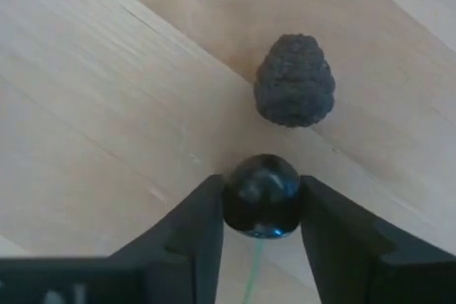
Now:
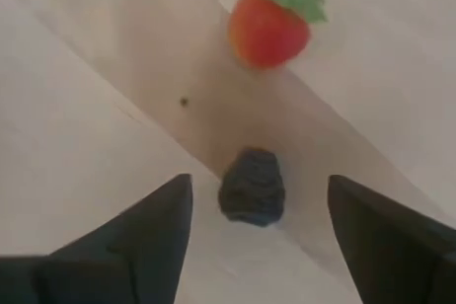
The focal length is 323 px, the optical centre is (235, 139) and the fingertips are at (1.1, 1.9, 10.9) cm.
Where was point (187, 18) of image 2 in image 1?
out of view
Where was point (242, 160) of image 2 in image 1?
[280, 46]
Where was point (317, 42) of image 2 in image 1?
out of view
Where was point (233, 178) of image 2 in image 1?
[274, 64]
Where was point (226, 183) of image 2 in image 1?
[263, 75]
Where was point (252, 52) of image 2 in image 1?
out of view
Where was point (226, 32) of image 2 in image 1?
out of view
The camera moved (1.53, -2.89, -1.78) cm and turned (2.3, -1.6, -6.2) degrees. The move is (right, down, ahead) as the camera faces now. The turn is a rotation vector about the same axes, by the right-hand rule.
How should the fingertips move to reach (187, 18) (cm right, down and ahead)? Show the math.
In image 1: out of view, so can't triangulate
Depth by eye: about 11.4 cm
Right of the camera = (x - centre x) * depth / focal length = (187 - 235) * 11.4 / 323 = -1.7 cm
Down from the camera = (y - centre y) * depth / focal length = (18 - 139) * 11.4 / 323 = -4.3 cm
From the fingertips = (right, down, depth) - fingertips = (-1.7, -4.3, 11.4) - (1.1, 1.9, 10.9) = (-2.8, -6.2, 0.5) cm
Between the fingers? no
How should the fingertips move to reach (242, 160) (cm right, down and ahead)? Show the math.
In image 1: (280, 46)
Lens distortion: small
Without the rotation = (280, 46) rotated by (-2.3, 1.6, 6.2) degrees = (298, 65)
Shift in y = 65 - 160 = -95 px
Pixels from centre = 65 - 139 = -74 px
Depth = (focal length * move down - pixels from centre * move ahead) / shift = (323 * (-2.89) - (-74) * (-1.78)) / (-95) = (-933.47 - 131.72) / (-95) = -1065.19 / (-95) = 11.2 cm
Right of the camera = (x - centre x) * depth / focal length = (242 - 235) * 11.2 / 323 = 0.2 cm
Down from the camera = (y - centre y) * depth / focal length = (160 - 139) * 11.2 / 323 = 0.7 cm
From the fingertips = (right, down, depth) - fingertips = (0.2, 0.7, 11.2) - (1.1, 1.9, 10.9) = (-0.9, -1.2, 0.3) cm
Between the fingers? maybe
